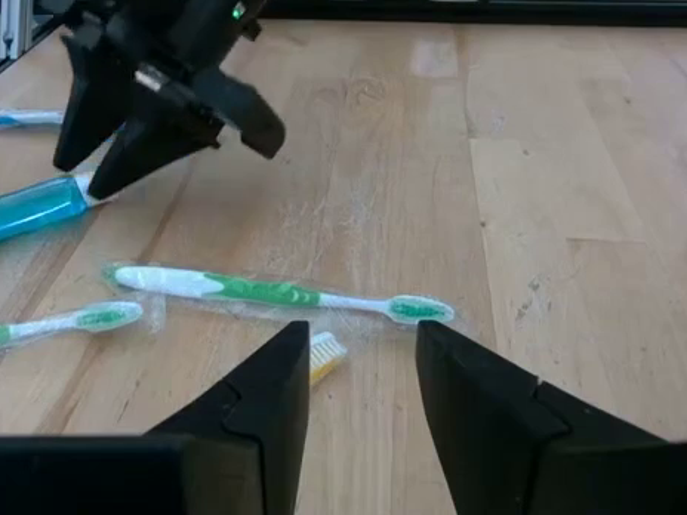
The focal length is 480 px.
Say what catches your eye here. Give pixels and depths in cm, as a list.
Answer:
- green toothbrush (286, 293): 24.1 cm

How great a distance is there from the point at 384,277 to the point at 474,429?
18.1 centimetres

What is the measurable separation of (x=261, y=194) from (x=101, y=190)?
0.311 feet

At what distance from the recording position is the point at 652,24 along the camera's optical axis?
475mm

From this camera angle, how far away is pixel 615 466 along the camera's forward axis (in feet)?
0.155

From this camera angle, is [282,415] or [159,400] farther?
[159,400]

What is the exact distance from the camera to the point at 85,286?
9.84 inches

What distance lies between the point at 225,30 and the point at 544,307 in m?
0.230

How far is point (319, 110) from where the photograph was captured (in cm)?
37.6

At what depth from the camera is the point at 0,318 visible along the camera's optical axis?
0.235 meters

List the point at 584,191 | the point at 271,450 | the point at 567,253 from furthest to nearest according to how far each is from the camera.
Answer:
the point at 584,191 → the point at 567,253 → the point at 271,450

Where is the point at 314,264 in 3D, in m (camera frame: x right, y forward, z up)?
(-0.016, 0.263, -0.004)

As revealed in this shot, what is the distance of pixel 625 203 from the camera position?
300 millimetres

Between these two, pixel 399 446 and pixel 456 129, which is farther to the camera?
pixel 456 129

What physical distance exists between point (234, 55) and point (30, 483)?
1.532ft

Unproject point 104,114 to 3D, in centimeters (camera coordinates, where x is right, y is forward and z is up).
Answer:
(-15.1, 29.2, 9.0)

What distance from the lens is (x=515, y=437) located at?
0.212ft

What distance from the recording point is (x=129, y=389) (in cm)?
20.9
